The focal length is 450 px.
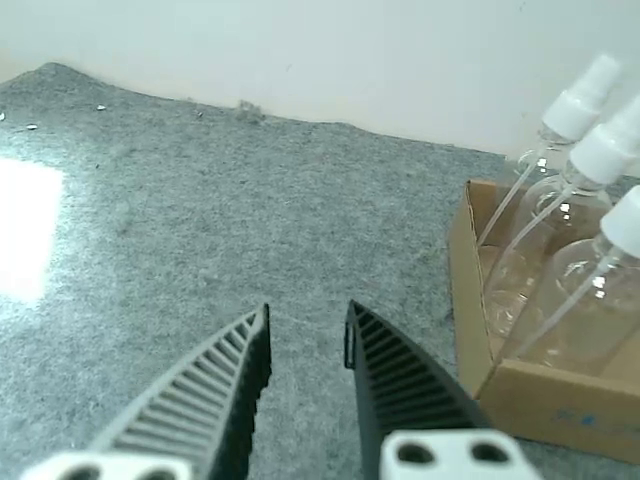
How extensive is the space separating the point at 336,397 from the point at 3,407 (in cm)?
17.1

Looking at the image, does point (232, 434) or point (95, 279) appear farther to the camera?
point (95, 279)

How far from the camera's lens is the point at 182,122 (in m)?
0.497

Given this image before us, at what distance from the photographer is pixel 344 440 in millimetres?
224

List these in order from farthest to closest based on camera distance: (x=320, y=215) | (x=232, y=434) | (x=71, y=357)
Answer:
(x=320, y=215)
(x=71, y=357)
(x=232, y=434)

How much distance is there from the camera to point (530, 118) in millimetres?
452

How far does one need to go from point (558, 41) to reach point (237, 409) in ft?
1.466

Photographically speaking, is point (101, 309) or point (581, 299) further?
point (101, 309)

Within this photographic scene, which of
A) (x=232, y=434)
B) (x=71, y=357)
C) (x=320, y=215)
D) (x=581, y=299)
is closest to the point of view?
(x=232, y=434)

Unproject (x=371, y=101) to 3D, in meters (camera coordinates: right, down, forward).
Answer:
(0.057, -0.151, 0.485)

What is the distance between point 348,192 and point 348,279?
0.112 m

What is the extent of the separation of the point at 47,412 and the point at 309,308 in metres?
0.152

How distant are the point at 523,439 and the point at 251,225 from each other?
232 millimetres

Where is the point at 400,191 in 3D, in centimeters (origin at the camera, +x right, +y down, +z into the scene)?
(7.4, -4.6, 40.8)

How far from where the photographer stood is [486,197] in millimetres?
319

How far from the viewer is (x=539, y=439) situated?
22.3 cm

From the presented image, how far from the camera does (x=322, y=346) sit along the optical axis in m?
0.269

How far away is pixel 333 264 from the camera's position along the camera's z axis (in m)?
0.327

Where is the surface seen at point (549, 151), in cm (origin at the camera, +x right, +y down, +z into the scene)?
(12.8, -5.0, 25.1)

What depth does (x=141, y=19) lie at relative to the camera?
0.505m

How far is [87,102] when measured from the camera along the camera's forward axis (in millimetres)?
524

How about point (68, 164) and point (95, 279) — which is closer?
point (95, 279)

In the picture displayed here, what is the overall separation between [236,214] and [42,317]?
0.503 feet
